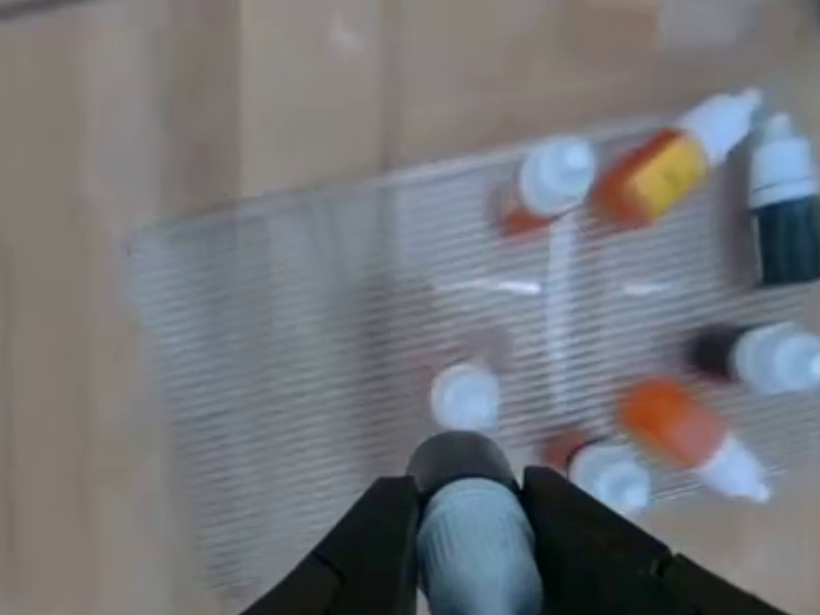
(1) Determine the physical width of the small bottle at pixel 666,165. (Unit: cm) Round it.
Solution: about 2 cm
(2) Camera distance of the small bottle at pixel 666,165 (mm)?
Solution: about 188 mm
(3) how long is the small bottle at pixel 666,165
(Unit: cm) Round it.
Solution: about 6 cm
